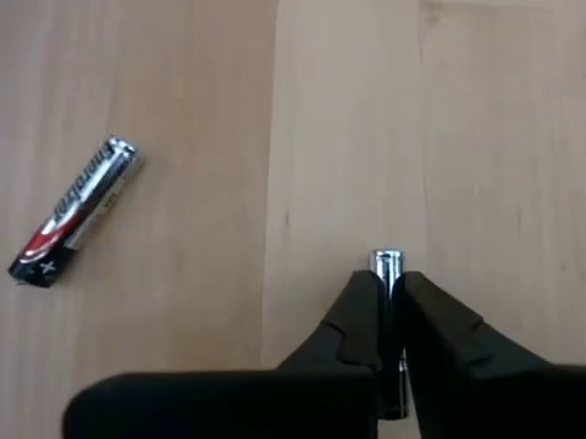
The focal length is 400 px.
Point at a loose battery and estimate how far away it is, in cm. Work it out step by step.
Location: (72, 212)
Edge pixels: (24, 283), (130, 143)
Size in pixels = √((130 - 24)² + (283 - 143)²) = 176 px
Real size ≈ 4.1 cm
Depth = focal length × real size / size in pixels = 400 × 4.1 / 176 = 9.3 cm
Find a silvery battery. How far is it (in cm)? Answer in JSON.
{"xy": [387, 264], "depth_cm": 9.9}
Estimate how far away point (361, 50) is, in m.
0.11
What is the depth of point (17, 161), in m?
0.10
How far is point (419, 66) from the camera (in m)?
0.11
